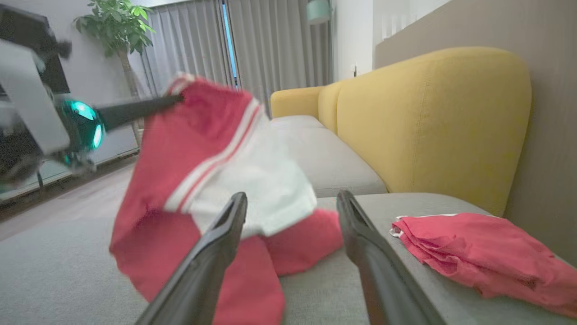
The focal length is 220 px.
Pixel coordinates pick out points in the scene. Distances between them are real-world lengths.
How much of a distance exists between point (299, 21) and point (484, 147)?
351.9cm

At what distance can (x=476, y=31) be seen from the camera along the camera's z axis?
68.8cm

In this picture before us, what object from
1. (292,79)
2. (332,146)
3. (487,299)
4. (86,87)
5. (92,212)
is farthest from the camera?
(292,79)

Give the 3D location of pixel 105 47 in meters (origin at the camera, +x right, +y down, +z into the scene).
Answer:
(-2.316, -1.679, 2.696)

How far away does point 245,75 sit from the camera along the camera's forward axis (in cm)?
350.3

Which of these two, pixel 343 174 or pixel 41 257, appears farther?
pixel 343 174

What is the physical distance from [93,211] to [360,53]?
2.419m

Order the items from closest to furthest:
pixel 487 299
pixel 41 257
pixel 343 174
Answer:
pixel 487 299 < pixel 41 257 < pixel 343 174

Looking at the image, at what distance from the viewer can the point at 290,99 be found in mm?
2741

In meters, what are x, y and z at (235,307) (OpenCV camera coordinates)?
(-0.049, 0.118, 0.206)

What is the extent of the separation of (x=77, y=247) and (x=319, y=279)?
42.7 cm

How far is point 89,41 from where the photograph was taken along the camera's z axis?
8.303 ft

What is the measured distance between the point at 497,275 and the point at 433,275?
6.3cm

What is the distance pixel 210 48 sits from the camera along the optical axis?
337.3cm

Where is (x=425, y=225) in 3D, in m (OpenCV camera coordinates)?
(0.191, 0.063, 0.307)

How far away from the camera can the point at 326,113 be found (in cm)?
193.4

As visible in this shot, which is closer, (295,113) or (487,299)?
(487,299)

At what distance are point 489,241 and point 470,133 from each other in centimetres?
39.3

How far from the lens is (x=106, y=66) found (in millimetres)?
2764

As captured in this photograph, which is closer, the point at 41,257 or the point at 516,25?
the point at 41,257

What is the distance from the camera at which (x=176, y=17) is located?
3.231 meters

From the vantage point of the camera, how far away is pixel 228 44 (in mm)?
3359

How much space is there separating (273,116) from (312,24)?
1392mm
